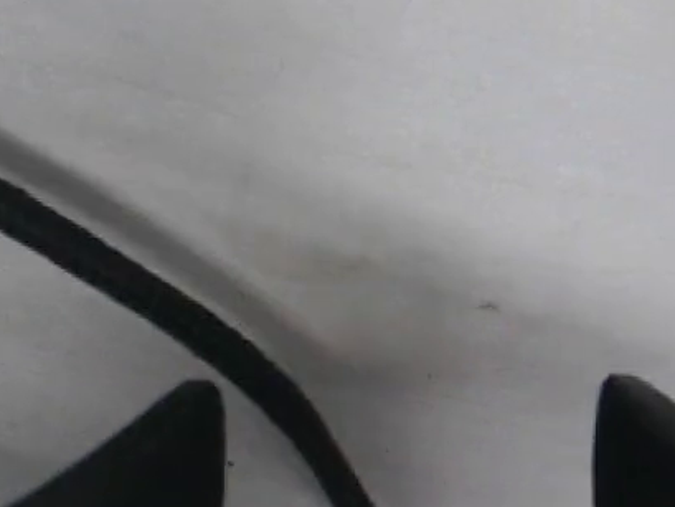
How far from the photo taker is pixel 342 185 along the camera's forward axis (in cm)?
14.7

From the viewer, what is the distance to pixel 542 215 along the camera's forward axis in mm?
153

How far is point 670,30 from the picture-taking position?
0.147 m

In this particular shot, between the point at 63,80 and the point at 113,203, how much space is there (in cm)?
2.2

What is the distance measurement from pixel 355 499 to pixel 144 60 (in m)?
0.090

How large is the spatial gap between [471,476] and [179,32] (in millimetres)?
101

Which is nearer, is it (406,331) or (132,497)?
(132,497)

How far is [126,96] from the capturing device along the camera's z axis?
13.9cm

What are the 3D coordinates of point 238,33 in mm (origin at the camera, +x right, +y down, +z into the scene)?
(-17, -37, 139)

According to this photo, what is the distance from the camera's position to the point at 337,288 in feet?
0.495

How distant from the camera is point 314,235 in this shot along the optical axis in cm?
14.8

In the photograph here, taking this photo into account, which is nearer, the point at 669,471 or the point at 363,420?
the point at 669,471

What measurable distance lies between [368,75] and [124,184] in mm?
46

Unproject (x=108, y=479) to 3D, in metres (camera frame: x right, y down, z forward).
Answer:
(-0.024, 0.023, 0.086)

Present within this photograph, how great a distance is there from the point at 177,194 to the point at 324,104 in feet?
0.098

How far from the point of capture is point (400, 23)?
14.1cm

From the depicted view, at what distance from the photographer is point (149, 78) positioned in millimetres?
139

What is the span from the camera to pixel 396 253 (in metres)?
0.151

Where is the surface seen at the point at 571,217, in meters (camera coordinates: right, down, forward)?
(0.045, -0.007, 0.153)

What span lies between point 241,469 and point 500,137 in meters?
0.079

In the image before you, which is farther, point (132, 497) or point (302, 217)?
point (302, 217)
